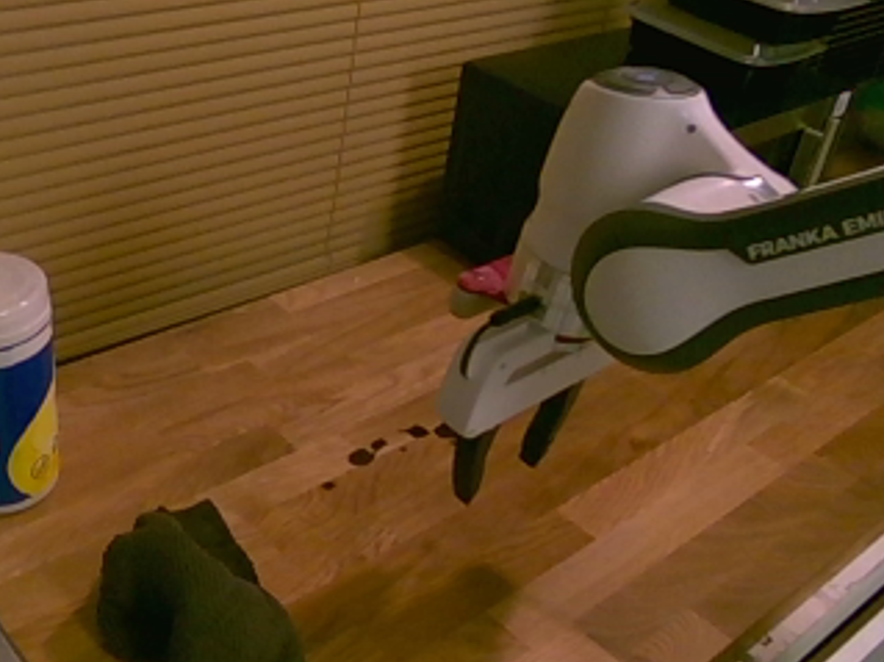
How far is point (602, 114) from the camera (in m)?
0.69
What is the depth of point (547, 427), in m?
0.91
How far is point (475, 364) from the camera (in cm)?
76.0
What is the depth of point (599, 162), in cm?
70.2
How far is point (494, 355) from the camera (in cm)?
75.3
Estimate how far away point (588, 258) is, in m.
0.65
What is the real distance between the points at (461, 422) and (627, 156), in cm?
21.4
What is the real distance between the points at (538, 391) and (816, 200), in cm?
29.2
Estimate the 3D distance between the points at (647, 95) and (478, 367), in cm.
20.7
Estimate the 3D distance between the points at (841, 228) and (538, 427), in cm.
38.9
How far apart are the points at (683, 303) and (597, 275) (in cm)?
5.1
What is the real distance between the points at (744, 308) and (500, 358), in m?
0.19
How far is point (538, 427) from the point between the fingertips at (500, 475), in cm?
5.1
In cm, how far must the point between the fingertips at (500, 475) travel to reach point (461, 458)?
6.7
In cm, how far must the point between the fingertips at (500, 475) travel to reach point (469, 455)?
7.4
